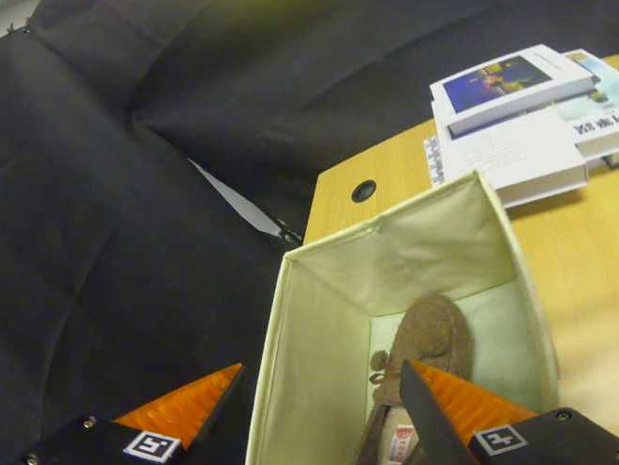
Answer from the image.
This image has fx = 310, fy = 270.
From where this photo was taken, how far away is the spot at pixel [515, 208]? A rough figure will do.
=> 32 cm
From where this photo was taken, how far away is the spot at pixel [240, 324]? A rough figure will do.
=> 84 cm
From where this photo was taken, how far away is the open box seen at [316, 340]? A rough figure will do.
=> 27 cm
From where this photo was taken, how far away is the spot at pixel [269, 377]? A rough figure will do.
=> 20 cm
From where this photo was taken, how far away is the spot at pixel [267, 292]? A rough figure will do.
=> 95 cm
